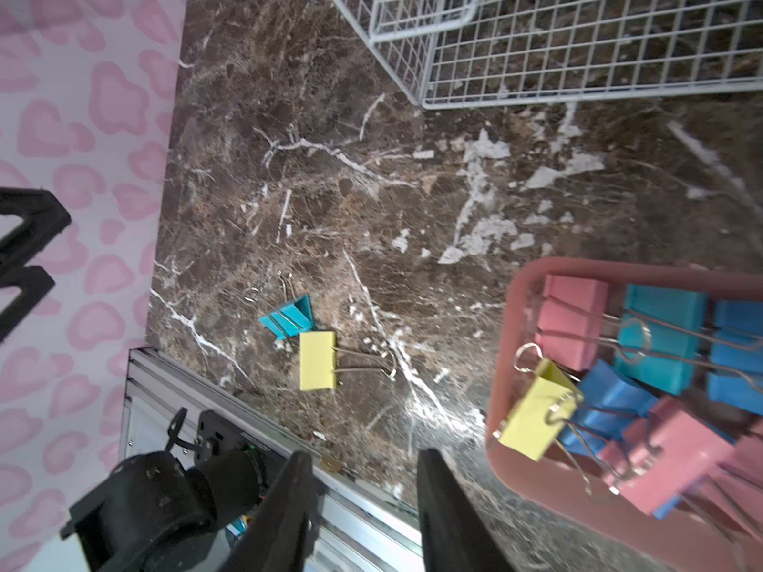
The binder clip at (x=320, y=372) vs the yellow clip at (x=527, y=434), which is nearer the lens? Format: JSON
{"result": "yellow clip"}
Need to know how long the pink clip at (x=685, y=449) is before moving on. (in m) Format: JSON
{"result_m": 0.052}
Estimate the camera's range to the pink clip at (x=685, y=449). (in m) Format: JSON
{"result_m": 0.152}
